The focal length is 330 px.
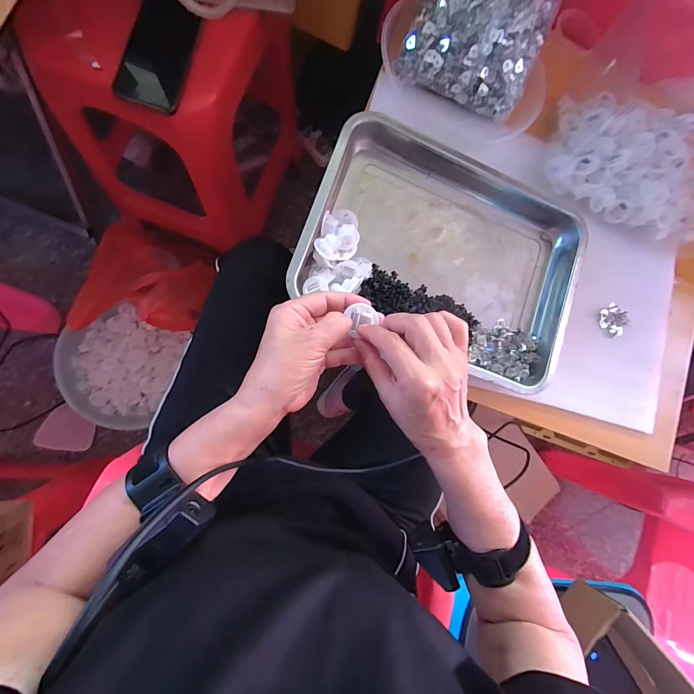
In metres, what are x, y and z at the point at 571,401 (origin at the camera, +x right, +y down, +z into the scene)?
(0.332, 0.081, 0.482)

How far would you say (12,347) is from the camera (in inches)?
35.26

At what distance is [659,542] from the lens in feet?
2.29

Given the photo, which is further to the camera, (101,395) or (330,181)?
(101,395)

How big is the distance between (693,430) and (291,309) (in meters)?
1.45

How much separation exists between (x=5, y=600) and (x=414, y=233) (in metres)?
0.52

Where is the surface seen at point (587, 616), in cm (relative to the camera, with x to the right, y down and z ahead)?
(38.7, 43.3, 52.4)

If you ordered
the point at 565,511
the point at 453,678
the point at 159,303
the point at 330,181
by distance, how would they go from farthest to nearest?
the point at 565,511 → the point at 159,303 → the point at 330,181 → the point at 453,678

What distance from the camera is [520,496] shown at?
0.67 m

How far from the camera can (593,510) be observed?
102.9 centimetres

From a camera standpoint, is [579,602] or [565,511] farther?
[565,511]

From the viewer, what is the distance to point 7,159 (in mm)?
963

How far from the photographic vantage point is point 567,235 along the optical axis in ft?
1.55

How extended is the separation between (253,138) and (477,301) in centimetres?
90.8

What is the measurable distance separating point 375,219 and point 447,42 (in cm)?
24.3

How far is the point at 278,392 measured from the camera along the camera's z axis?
26.5 centimetres

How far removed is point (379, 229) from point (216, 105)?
1.064 ft

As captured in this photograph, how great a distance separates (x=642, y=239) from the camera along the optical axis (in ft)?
1.67

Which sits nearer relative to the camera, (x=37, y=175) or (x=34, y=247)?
(x=34, y=247)

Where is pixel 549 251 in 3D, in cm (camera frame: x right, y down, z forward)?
(30.1, -14.2, 48.6)

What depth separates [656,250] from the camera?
0.52 meters

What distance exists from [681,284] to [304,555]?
70.5 centimetres

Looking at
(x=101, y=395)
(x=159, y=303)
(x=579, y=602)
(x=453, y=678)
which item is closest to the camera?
(x=453, y=678)
